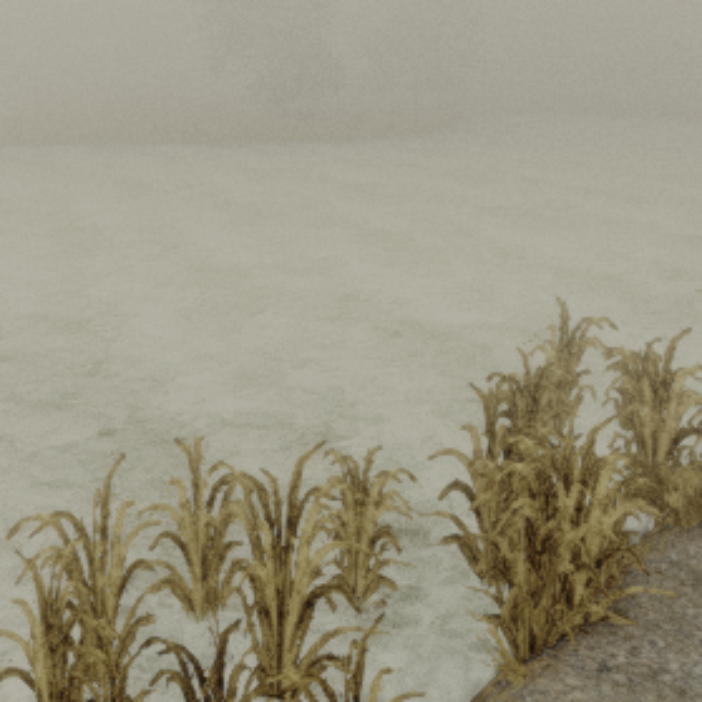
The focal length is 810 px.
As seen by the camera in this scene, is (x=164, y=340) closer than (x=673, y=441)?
No

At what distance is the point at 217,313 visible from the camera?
44.5ft

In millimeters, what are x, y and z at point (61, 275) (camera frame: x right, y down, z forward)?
(-5788, -1540, 15320)

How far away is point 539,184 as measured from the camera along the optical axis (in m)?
28.0

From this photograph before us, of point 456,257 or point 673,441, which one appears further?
point 456,257

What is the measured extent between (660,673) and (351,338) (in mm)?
8101

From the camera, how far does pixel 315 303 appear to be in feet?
47.2

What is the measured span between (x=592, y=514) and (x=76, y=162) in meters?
29.0

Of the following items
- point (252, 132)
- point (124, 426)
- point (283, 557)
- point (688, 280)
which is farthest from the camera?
point (252, 132)

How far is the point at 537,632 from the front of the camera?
560 cm

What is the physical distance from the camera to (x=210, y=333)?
41.2ft

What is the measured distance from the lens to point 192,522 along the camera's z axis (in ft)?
19.1

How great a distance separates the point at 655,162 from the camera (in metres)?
34.1

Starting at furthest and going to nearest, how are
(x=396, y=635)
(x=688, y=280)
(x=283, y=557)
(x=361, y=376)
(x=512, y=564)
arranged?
(x=688, y=280) > (x=361, y=376) > (x=396, y=635) > (x=512, y=564) > (x=283, y=557)

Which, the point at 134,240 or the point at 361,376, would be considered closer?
the point at 361,376

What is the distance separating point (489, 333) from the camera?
43.4ft

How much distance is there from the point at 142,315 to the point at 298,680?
33.3 ft

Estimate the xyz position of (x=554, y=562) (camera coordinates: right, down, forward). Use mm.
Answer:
(1231, 1293, 5355)

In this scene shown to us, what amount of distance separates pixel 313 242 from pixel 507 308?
5.96 meters

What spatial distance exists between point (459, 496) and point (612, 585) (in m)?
2.24

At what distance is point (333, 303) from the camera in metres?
14.4
